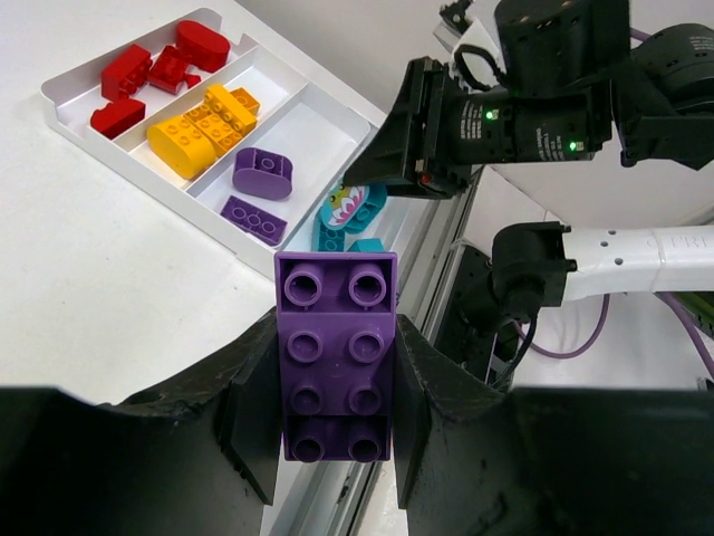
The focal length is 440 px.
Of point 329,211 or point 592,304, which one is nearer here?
point 329,211

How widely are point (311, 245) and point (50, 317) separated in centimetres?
24.9

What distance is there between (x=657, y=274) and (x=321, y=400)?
0.41m

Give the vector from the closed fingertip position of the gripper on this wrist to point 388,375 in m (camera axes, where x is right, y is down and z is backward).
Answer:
(0.015, 0.012, 0.028)

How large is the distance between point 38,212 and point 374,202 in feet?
0.97

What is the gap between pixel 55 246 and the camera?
36.8 cm

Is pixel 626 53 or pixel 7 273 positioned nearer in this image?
pixel 626 53

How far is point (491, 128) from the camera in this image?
1.066 feet

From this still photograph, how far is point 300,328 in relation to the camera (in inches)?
4.69

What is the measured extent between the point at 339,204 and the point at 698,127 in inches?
10.60

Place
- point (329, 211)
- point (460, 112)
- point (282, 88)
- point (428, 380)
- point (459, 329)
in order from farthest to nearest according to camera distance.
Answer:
point (282, 88), point (459, 329), point (329, 211), point (460, 112), point (428, 380)

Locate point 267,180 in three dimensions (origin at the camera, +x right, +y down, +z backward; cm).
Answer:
(-9.4, -9.5, -45.7)

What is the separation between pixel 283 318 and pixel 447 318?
420 millimetres

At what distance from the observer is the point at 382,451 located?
12.8 cm

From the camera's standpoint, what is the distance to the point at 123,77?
44.3 cm

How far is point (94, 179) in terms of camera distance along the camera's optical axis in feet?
1.35

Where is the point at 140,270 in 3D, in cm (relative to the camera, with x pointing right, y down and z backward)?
(-19.4, -0.1, -39.0)

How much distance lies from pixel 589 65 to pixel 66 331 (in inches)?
16.46

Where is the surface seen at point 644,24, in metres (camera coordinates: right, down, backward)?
(0.354, -0.305, -0.534)

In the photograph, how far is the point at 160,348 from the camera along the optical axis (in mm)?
367

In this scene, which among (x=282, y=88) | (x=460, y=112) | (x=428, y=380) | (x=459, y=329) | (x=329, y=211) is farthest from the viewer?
(x=282, y=88)

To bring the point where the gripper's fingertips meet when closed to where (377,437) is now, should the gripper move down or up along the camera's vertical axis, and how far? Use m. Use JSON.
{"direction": "down", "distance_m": 0.031}

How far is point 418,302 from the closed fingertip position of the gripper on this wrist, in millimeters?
408

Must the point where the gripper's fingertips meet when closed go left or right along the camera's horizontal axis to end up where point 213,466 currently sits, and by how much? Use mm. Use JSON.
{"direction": "left", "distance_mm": 17}

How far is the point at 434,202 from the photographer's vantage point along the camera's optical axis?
2.147 feet

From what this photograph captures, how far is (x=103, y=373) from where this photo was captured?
0.34m

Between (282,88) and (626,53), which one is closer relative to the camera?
(626,53)
